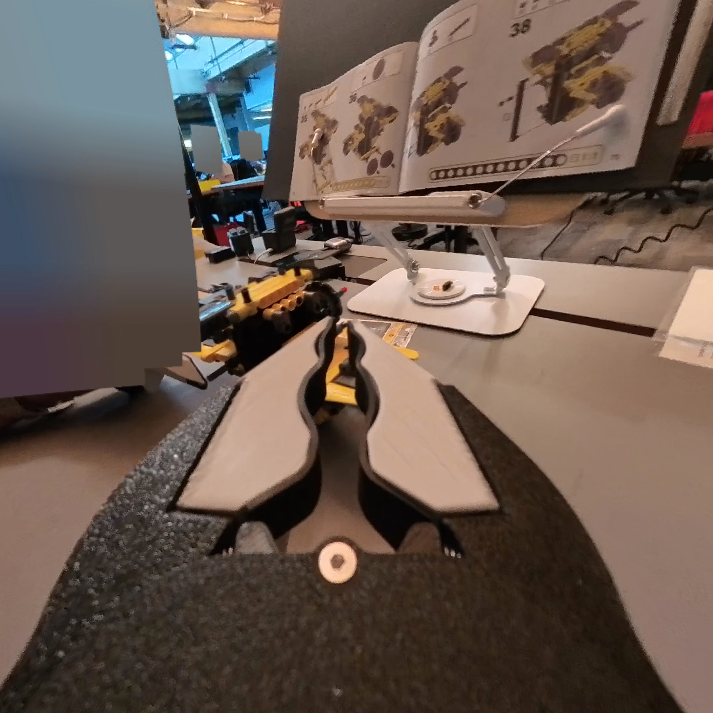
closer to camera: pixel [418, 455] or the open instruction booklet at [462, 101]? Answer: pixel [418, 455]
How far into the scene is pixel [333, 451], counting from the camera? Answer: 25.2 centimetres
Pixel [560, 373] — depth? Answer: 29.1 centimetres
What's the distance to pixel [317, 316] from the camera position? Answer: 23.3 centimetres
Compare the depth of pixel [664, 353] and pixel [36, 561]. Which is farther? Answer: pixel [664, 353]
